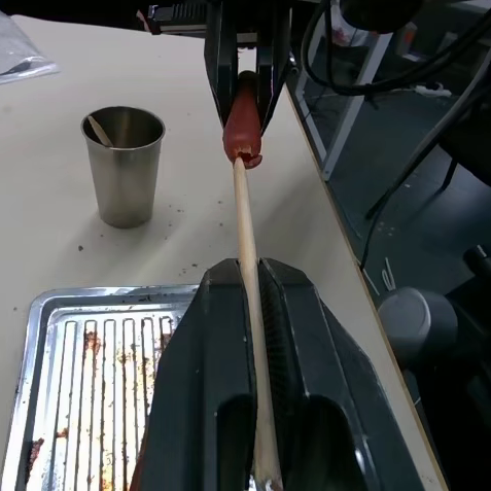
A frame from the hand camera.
Operator: Longest visible extent of the small metal cup, in inches?
Robot: 3.7
Operator: Width across the small metal cup, please. Measure in inches.
Robot: 1.9
Operator: i need the depth for the wooden skewer at (267,460)
Measure in inches.
Robot: 2.6
